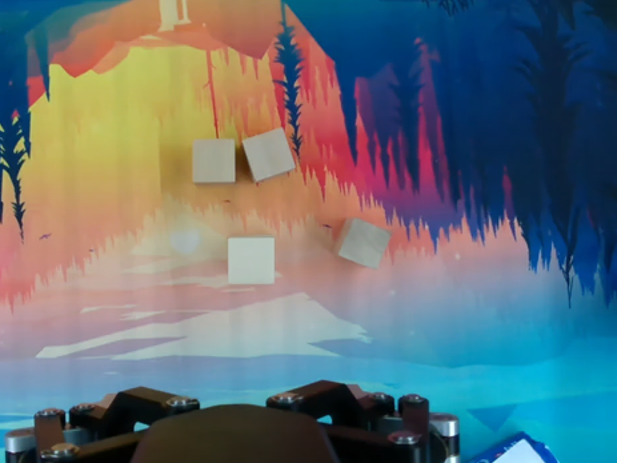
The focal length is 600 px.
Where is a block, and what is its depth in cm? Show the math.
Location: (265, 147)
Opposite edges: (262, 133), (276, 175)
Apparent size = √((276 − 262)² + (175 − 133)²) = 44 px
Actual size ≈ 3.1 cm
Distance from the camera = focal length × actual size / apparent size = 600 × 3.1 / 44 = 42.3 cm
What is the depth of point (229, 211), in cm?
44.8
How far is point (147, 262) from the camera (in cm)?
44.7
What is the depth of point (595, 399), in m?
0.455
